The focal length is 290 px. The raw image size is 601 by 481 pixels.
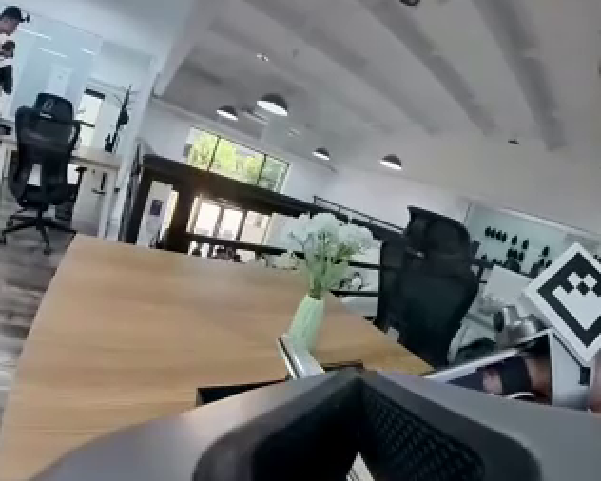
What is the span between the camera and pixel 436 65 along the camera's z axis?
11.751ft

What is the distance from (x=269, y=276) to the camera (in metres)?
0.98

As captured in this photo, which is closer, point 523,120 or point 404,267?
point 404,267

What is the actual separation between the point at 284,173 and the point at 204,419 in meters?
5.86

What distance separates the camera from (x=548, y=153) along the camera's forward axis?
400.0 cm

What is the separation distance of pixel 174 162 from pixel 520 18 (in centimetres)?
356.0

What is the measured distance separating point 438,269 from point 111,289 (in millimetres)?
978

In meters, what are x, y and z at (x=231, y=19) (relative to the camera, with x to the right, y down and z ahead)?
(-1.234, -3.524, 3.960)

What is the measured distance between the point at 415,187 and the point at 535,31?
359.1 centimetres

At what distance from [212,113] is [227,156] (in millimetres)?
975

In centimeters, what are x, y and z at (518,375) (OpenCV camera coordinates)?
(14.0, 9.2, 14.6)

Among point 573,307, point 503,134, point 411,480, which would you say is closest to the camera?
point 411,480

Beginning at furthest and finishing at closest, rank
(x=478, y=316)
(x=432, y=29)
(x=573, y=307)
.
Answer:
(x=432, y=29) > (x=478, y=316) > (x=573, y=307)

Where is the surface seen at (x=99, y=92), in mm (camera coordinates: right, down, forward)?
(-3482, -2446, 4171)

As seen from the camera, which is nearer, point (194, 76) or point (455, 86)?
point (455, 86)

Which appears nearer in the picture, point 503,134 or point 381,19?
point 381,19

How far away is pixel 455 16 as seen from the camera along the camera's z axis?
250.4 centimetres

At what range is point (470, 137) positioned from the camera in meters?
4.92

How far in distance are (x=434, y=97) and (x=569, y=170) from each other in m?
2.88

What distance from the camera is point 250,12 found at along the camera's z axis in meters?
3.65

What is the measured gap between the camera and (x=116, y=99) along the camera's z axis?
4.24 m

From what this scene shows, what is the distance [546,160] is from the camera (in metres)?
4.03

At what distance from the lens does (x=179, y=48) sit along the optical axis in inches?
117.84
